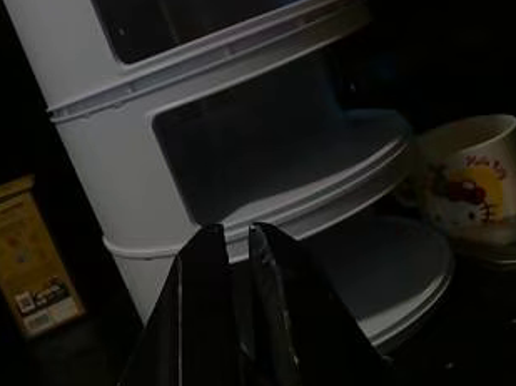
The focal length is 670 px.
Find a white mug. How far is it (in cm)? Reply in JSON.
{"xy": [473, 179], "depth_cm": 48.3}
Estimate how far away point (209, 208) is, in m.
0.438
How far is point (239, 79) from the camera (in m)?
0.392
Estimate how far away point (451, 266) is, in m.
0.467
